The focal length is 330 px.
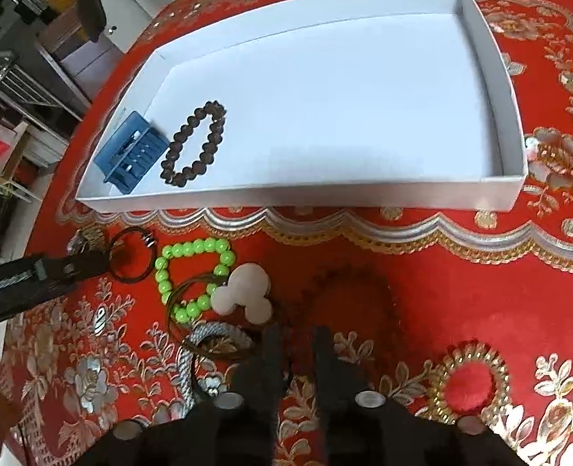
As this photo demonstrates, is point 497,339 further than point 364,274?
No

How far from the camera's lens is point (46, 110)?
1.705m

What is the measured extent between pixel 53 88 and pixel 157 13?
5.118 feet

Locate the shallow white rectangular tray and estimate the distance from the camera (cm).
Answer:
[495, 88], 15.7 cm

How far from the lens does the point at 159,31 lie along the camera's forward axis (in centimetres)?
45.4

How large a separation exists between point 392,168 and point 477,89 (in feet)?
0.293

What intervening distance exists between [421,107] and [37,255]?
23.9cm

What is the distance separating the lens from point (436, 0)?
210mm

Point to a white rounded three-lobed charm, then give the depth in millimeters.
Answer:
[248, 294], 174 millimeters

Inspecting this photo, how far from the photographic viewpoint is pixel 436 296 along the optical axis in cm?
14.4

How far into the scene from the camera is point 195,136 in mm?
258

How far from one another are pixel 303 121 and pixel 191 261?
0.121 metres

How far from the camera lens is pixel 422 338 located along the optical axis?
0.138 meters

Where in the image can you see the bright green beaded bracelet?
(192, 275)

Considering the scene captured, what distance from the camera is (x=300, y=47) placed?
261 millimetres

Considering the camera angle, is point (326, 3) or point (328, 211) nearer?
point (328, 211)

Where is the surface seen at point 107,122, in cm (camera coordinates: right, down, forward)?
(-23.5, -14.9, 37.0)

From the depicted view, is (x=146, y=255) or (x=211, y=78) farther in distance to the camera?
(x=211, y=78)

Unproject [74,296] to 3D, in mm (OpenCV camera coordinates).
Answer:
(-197, 56, 256)

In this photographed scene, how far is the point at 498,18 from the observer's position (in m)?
0.197
